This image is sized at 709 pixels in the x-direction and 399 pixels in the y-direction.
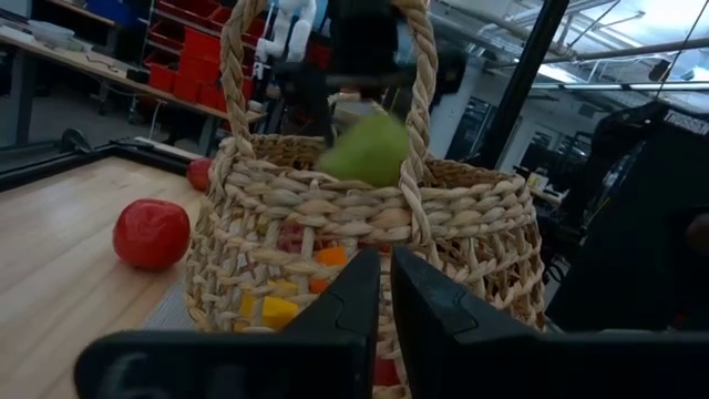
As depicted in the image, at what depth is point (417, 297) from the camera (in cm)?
7.8

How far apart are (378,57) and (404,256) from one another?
0.967ft

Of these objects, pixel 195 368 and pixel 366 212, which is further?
pixel 366 212

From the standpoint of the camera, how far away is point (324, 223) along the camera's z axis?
171 mm

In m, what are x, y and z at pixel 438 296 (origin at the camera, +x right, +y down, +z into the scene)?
(0.016, 0.019, 0.073)

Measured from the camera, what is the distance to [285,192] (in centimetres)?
18.0

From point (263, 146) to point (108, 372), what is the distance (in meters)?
0.34

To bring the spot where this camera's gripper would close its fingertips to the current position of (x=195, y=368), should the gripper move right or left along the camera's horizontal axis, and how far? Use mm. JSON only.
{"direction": "left", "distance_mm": 26}

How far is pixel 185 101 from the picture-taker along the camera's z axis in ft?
6.83

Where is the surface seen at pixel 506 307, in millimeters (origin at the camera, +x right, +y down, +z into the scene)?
(86, 60, 205)

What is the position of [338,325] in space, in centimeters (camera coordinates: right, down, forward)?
(-0.3, 2.1, 6.1)

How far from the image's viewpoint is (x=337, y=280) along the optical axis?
0.08 metres

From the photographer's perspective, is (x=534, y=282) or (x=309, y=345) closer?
(x=309, y=345)

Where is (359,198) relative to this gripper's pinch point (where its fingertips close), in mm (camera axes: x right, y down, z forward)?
(-9, -21, 61)

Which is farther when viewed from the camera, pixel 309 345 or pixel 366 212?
pixel 366 212

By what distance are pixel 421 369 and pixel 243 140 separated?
0.555 ft

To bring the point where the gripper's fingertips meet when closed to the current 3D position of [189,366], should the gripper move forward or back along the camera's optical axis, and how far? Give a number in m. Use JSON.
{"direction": "back", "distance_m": 0.075}

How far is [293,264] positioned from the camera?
0.17 metres

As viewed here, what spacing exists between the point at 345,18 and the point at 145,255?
1.024ft

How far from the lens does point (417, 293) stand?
0.08 m

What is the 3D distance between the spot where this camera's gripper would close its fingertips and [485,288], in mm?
117

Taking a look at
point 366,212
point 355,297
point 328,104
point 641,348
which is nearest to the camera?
point 641,348

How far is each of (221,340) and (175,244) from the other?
1.336 feet

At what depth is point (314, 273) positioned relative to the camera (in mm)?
168

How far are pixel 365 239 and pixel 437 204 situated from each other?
0.128 ft

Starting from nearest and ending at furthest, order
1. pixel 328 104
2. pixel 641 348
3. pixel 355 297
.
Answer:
pixel 641 348, pixel 355 297, pixel 328 104

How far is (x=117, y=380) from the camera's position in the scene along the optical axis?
0.03 m
